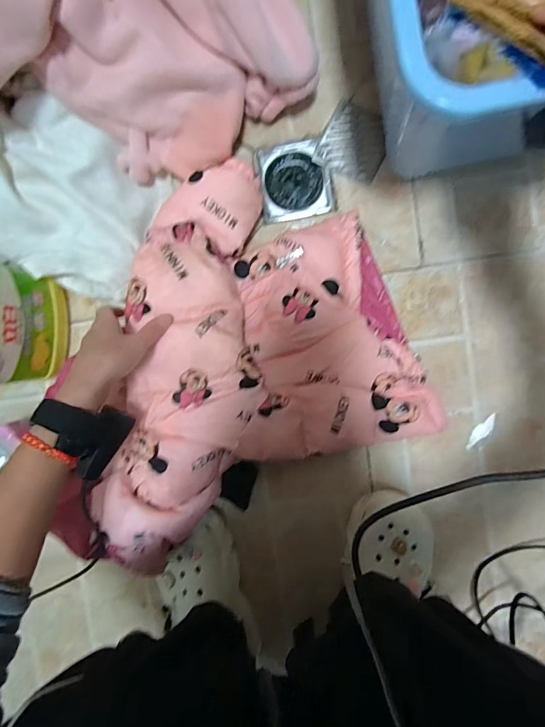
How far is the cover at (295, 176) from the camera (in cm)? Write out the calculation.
Edges: (288, 142), (301, 220)
Real span ≈ 11.0 cm
Span in pixels = sqrt((301 - 288)^2 + (220 - 142)^2) = 79 px
Focal length ≈ 390 px
Distance = focal length * real span / span in pixels = 390 * 11.0 / 79 = 54.3 cm
